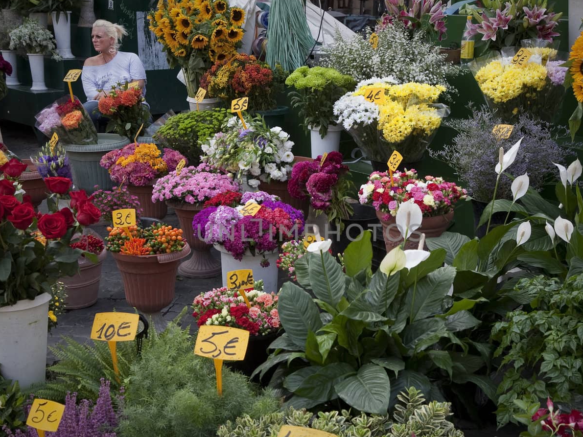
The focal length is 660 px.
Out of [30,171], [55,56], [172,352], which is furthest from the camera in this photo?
[55,56]

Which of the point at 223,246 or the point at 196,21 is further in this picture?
the point at 196,21

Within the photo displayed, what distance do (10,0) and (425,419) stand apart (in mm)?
7651

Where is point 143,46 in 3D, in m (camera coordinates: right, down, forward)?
(-1.90, -2.21, 8.55)

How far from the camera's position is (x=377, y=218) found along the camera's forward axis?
4066mm

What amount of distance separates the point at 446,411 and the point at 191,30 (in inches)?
171

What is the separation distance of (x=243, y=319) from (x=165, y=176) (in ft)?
6.26

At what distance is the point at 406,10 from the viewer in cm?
477

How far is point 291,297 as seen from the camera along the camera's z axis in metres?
2.57

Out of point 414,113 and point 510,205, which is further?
point 414,113

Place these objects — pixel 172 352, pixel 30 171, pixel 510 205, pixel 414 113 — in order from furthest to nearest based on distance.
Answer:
pixel 30 171 → pixel 414 113 → pixel 510 205 → pixel 172 352

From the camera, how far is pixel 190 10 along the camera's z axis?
5.60m

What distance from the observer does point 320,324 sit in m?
2.54

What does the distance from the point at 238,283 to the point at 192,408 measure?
84cm

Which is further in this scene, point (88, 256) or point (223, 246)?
point (223, 246)

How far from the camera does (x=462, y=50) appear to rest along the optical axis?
4477 mm

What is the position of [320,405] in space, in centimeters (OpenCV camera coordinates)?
(11, 68, 238)

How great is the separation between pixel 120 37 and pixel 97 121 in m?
0.90

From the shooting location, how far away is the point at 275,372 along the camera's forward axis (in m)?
2.53

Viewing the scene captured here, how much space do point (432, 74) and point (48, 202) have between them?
2717 millimetres

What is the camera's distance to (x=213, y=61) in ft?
18.3

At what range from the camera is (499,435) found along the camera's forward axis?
8.26ft

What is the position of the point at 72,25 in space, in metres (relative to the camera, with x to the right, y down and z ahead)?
(-2.63, -2.32, 8.03)
